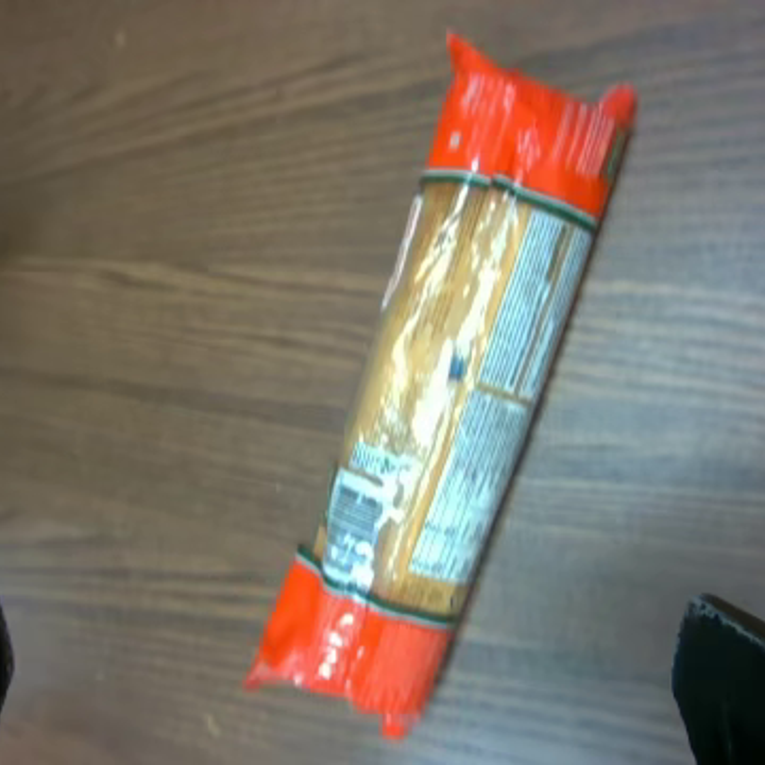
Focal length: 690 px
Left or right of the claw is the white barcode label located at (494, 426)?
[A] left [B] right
B
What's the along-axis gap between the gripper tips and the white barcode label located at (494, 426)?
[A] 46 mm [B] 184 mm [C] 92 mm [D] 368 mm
B
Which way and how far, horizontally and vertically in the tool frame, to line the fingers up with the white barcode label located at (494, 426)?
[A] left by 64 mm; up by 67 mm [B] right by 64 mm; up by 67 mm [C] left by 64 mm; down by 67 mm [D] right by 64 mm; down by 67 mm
D
